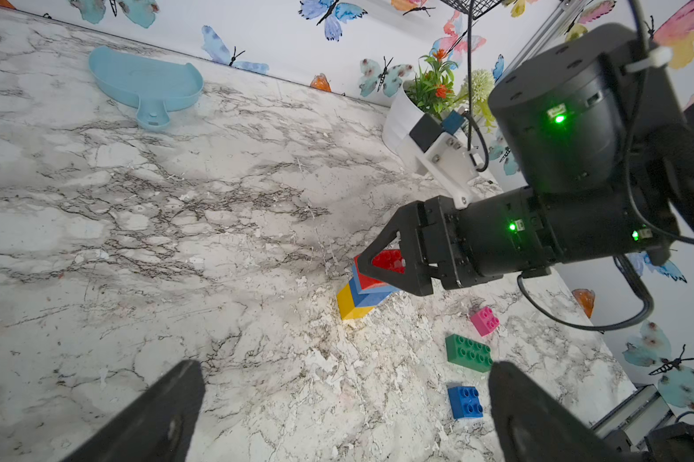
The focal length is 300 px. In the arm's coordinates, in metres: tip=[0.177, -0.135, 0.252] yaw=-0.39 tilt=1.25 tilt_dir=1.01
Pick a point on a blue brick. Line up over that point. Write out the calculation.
Blue brick: pixel (467, 407)
Where the gripper would land: (220, 450)
Offset right in the image ≈ 0.271 m
Offset up in the image ≈ 0.043 m
Image right, in the arm's axes = (cos(yaw), sin(yaw)) = (cos(-0.39), sin(-0.39)) = (0.925, -0.380)
Image up, in the arm's axes = (-sin(yaw), cos(yaw)) = (0.380, 0.925)
Move = offset right × image right + offset up × image up = 0.271 × (0.925, -0.380) + 0.043 × (0.380, 0.925) = (0.267, -0.063) m
New position = tip + move = (0.177, -0.135) + (0.267, -0.063) = (0.444, -0.198) m
Length of the move = √(0.267² + (-0.063)²) = 0.274 m
Lined up already (within 0.02 m)? 0.274 ≥ 0.02, so no
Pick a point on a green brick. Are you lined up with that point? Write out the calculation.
Green brick: pixel (469, 354)
Where the gripper would land: (220, 450)
Offset right in the image ≈ 0.296 m
Offset up in the image ≈ 0.102 m
Image right, in the arm's axes = (cos(yaw), sin(yaw)) = (cos(-0.39), sin(-0.39)) = (0.925, -0.380)
Image up, in the arm's axes = (-sin(yaw), cos(yaw)) = (0.380, 0.925)
Move = offset right × image right + offset up × image up = 0.296 × (0.925, -0.380) + 0.102 × (0.380, 0.925) = (0.313, -0.018) m
New position = tip + move = (0.177, -0.135) + (0.313, -0.018) = (0.490, -0.153) m
Length of the move = √(0.313² + (-0.018)²) = 0.314 m
Lined up (within 0.02 m)? 0.314 ≥ 0.02, so no
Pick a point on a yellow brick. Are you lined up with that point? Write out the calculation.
Yellow brick: pixel (349, 312)
Where the gripper would land: (220, 450)
Offset right in the image ≈ 0.113 m
Offset up in the image ≈ 0.124 m
Image right, in the arm's axes = (cos(yaw), sin(yaw)) = (cos(-0.39), sin(-0.39)) = (0.925, -0.380)
Image up, in the arm's axes = (-sin(yaw), cos(yaw)) = (0.380, 0.925)
Move = offset right × image right + offset up × image up = 0.113 × (0.925, -0.380) + 0.124 × (0.380, 0.925) = (0.152, 0.072) m
New position = tip + move = (0.177, -0.135) + (0.152, 0.072) = (0.329, -0.063) m
Length of the move = √(0.152² + 0.072²) = 0.168 m
Lined up (within 0.02 m)? 0.168 ≥ 0.02, so no
